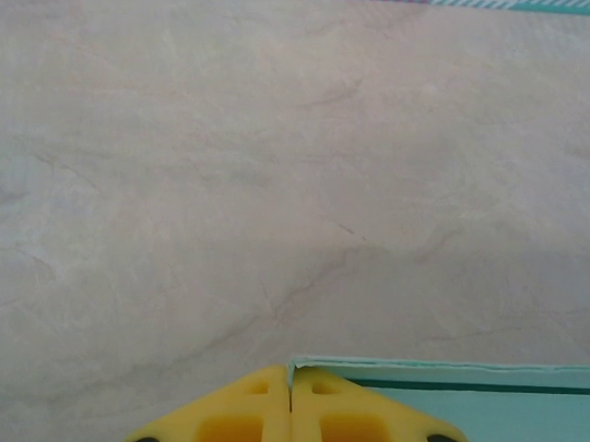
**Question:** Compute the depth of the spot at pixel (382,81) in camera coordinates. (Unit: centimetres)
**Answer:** 33.2 cm

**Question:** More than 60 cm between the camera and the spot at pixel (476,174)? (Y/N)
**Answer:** N

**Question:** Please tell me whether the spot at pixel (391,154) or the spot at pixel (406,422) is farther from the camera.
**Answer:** the spot at pixel (391,154)

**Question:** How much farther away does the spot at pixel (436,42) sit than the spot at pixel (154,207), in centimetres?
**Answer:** 12.2 cm

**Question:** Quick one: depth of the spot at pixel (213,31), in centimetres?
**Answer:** 35.0 cm

